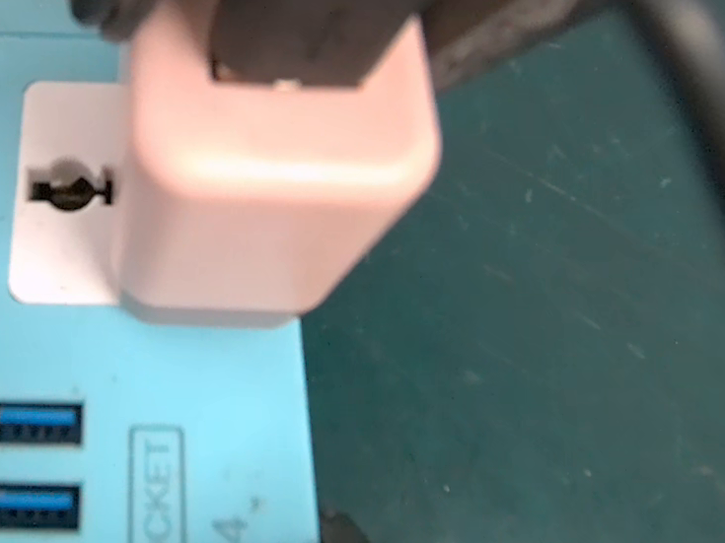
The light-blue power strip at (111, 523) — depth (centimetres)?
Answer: 8.4 centimetres.
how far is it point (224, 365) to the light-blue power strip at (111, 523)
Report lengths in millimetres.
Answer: 24 millimetres.
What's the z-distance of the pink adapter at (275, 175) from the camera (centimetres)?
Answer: 6.2 centimetres.
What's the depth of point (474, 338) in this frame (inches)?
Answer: 5.4 inches.
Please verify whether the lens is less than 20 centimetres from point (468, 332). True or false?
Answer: True.
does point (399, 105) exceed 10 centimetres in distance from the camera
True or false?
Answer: False.
